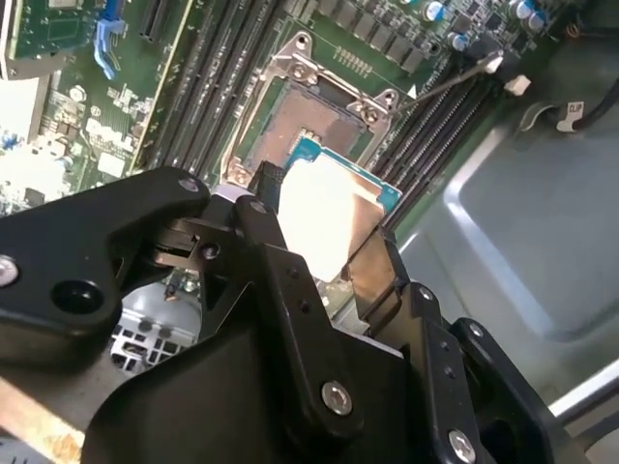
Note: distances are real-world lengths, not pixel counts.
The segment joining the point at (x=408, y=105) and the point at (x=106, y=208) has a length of 17.7 centimetres.
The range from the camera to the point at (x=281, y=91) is 20.5 centimetres.
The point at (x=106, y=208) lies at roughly 7.9 centimetres from the camera.
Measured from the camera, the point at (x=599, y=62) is 17.2 centimetres away.
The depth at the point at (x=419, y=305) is 11.3 centimetres.
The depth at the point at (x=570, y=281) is 14.7 centimetres.
